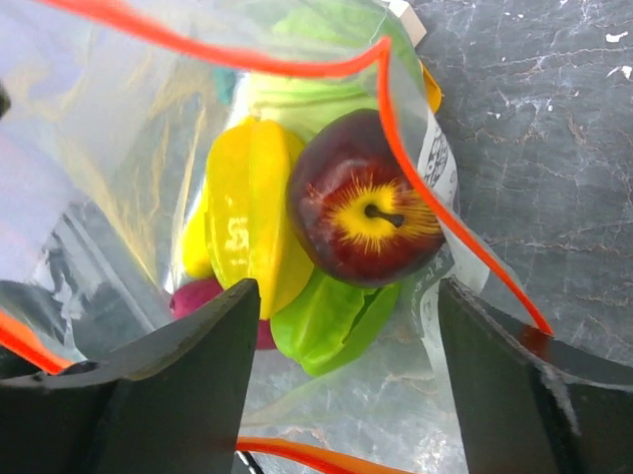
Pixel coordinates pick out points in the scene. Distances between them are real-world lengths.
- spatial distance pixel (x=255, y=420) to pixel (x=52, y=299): 203mm
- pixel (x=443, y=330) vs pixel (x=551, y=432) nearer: pixel (x=551, y=432)
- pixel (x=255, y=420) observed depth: 319mm
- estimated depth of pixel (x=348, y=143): 174mm
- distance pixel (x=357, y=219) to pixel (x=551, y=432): 116mm
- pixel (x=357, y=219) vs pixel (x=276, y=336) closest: pixel (x=357, y=219)
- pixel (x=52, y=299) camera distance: 380mm
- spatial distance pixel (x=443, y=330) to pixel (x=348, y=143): 82mm
